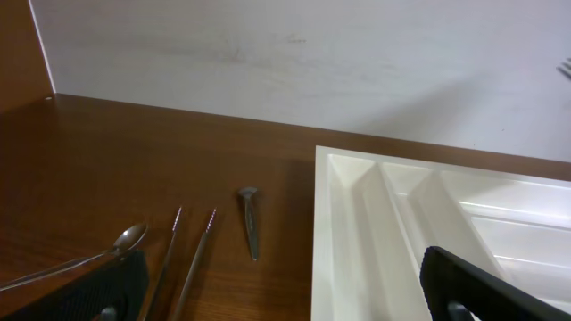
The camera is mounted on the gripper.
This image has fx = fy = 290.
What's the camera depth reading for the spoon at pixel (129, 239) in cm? Its depth is about 30.3 cm.
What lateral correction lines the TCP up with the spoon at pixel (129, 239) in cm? It comes to 16.5 cm to the left.
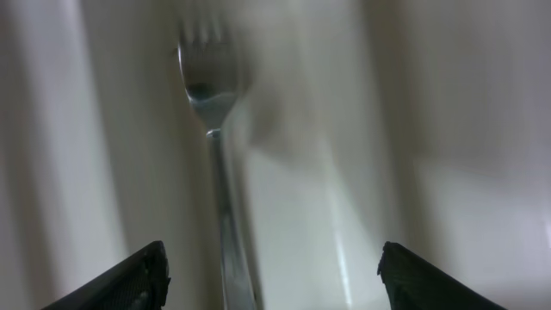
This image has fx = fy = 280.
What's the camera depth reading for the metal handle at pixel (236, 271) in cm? Its depth is about 15.3 cm.
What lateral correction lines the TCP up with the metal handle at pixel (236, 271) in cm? It comes to 2.0 cm to the left.
